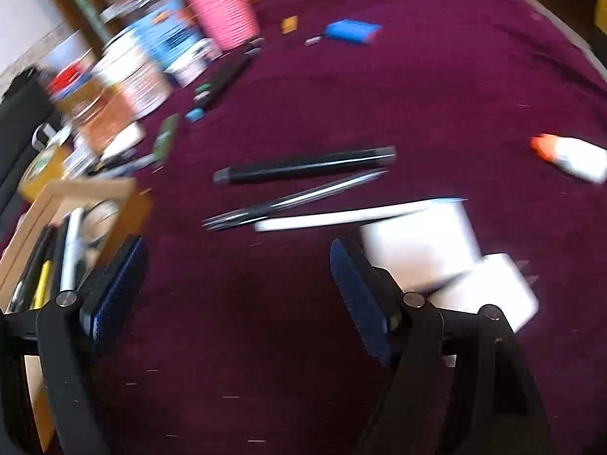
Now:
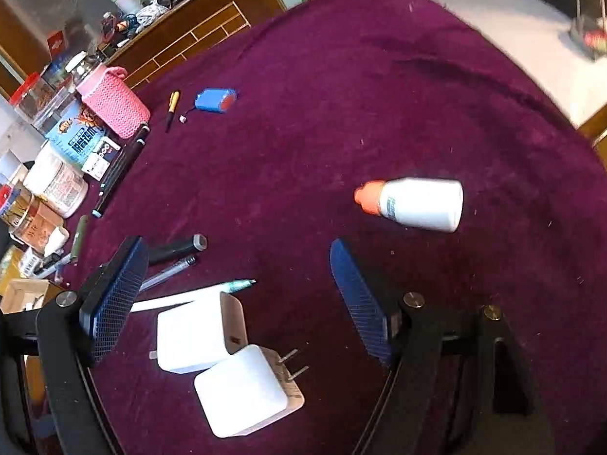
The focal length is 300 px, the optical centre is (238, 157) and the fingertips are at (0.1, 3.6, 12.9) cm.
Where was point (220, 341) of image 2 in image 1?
[465, 252]
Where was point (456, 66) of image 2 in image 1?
[579, 74]
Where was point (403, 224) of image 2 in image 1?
[567, 172]
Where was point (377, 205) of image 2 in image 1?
[552, 153]
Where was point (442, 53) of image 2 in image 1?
[566, 60]
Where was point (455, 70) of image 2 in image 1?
[577, 77]
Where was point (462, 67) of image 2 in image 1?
[584, 76]
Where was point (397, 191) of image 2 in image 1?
[570, 143]
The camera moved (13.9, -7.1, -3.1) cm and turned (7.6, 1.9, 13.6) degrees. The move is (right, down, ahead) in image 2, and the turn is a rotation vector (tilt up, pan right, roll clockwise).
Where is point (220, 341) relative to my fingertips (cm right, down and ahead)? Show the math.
Same point in image 1: (465, 252)
Lens distortion: too large to triangulate
Estimated depth ≈ 15.0 cm
Right of the camera ≈ -1.0 cm
Down from the camera ≈ 10.6 cm
Offset = (right, down, depth) − fingertips = (-1.0, 10.6, 15.0) − (0.1, 3.6, 12.9) = (-1.1, 7.0, 2.1) cm
Would the fingertips close on that exact spot? no
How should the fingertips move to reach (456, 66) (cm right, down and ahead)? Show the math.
Same point in image 1: (579, 74)
Lens distortion: too large to triangulate
Estimated depth ≈ 20.0 cm
Right of the camera ≈ 18.9 cm
Down from the camera ≈ -7.9 cm
Offset = (right, down, depth) − fingertips = (18.9, -7.9, 20.0) − (0.1, 3.6, 12.9) = (18.8, -11.5, 7.1) cm
Would the fingertips close on that exact spot? no
